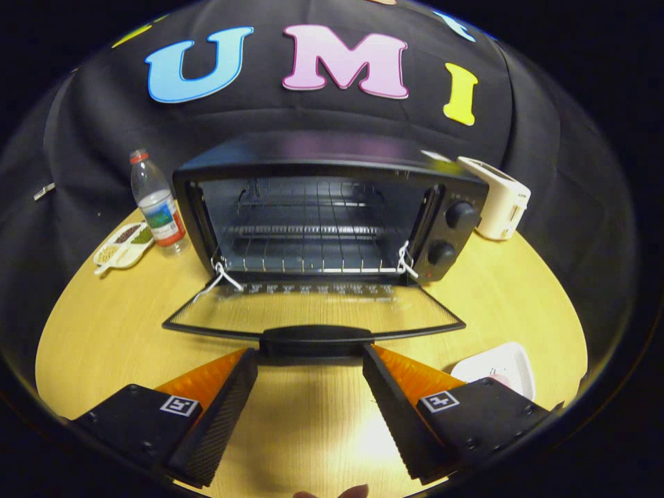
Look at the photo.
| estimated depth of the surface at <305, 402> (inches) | 6.8 |
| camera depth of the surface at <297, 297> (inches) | 11.6 |
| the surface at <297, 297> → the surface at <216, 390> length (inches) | 8.6 |
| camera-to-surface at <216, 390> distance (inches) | 3.0 |
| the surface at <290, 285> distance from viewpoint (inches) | 11.6 |
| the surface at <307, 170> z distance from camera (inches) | 6.9 |
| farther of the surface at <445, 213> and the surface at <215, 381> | surface at <445, 213> |
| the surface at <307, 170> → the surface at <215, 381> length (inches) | 7.3 |
